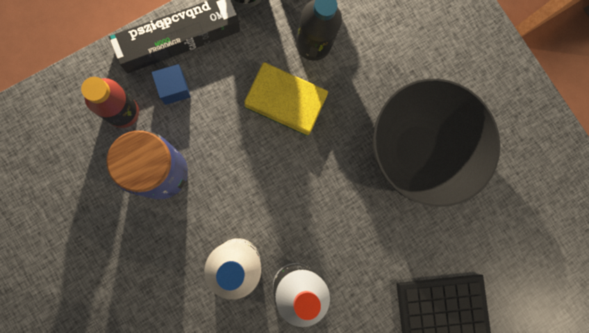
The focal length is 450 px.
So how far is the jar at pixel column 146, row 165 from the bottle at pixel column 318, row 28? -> ~29 cm.
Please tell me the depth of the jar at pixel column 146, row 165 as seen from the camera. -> ~53 cm.
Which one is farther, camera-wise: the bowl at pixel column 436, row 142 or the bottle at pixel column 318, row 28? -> The bowl.
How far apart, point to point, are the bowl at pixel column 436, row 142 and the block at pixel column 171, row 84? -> ~41 cm.
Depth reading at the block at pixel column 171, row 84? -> ~64 cm.
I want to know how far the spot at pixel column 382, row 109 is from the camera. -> ~63 cm.
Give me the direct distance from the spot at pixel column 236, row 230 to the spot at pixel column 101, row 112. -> ~24 cm.
